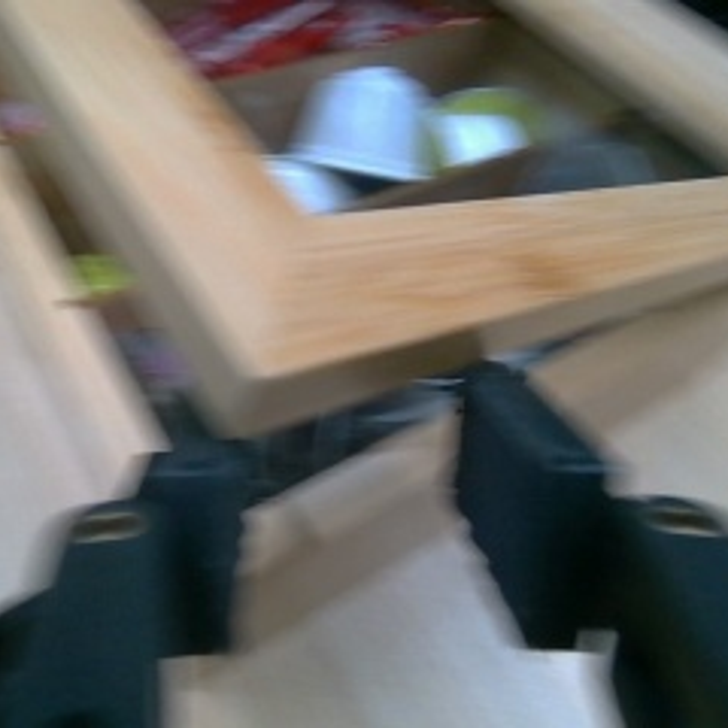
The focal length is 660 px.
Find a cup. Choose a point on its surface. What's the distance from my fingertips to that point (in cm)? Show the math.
Where the fingertips would meet: at (348, 402), depth ≈ 11.2 cm
Cup: at (362, 138), depth ≈ 22.0 cm
Forward = object depth - fingertip depth = 22.0 - 11.2 = 10.8 cm
Right of the fingertips ≈ 1.3 cm
Down from the fingertips ≈ -8.2 cm
Distance = sqrt(forward^2 + right^2 + down^2) = sqrt(10.8^2 + 1.3^2 + (-8.2)^2) = 13.6 cm
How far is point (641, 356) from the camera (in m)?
0.203
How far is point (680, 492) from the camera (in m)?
0.233
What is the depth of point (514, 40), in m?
0.267
